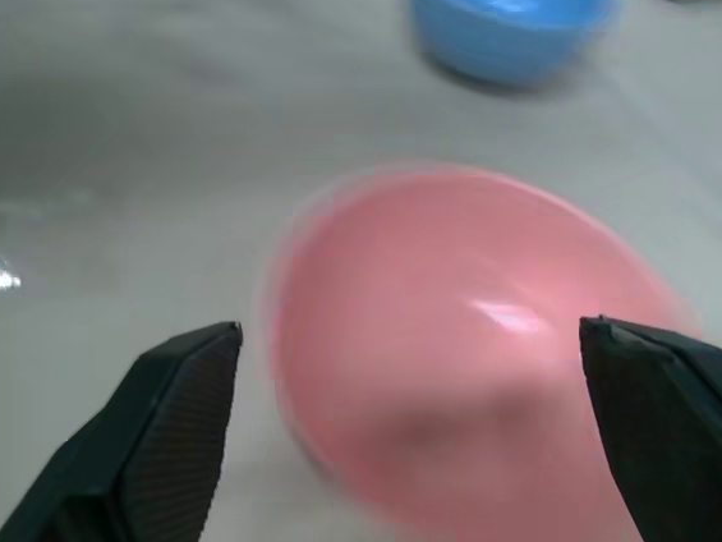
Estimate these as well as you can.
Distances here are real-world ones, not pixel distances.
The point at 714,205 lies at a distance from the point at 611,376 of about 259 millimeters.
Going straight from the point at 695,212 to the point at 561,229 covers 115 millimeters.
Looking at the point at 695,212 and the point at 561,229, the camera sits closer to the point at 561,229.
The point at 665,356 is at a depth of 73 millimeters.
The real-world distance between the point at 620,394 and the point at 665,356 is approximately 13 millimeters.
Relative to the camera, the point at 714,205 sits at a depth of 283 millimeters.
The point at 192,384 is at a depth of 76 millimeters.
